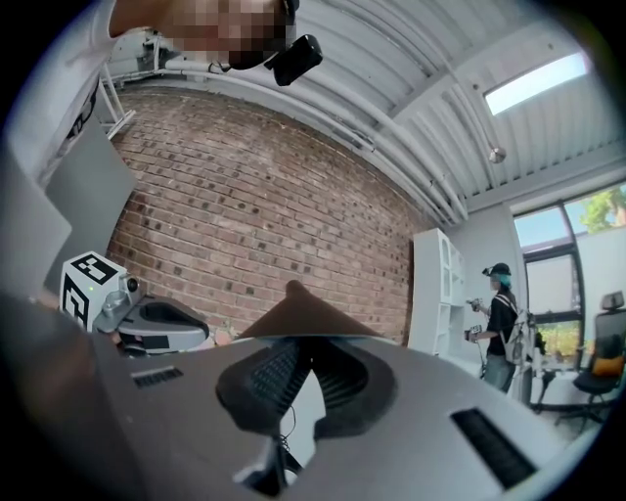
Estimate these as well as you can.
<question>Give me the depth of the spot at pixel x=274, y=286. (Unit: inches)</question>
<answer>The spot at pixel x=274, y=286 sits about 29.4 in away.</answer>
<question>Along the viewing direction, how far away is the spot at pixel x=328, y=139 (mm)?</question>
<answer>Estimated at 1158 mm.</answer>
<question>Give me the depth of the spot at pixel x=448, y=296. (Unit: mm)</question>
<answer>Roughly 1031 mm.</answer>
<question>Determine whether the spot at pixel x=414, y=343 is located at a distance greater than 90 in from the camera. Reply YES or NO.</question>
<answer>NO</answer>
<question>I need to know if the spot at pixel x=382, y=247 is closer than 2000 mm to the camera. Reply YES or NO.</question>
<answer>YES</answer>
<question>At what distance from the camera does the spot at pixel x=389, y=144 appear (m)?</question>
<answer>Its depth is about 1.097 m.</answer>
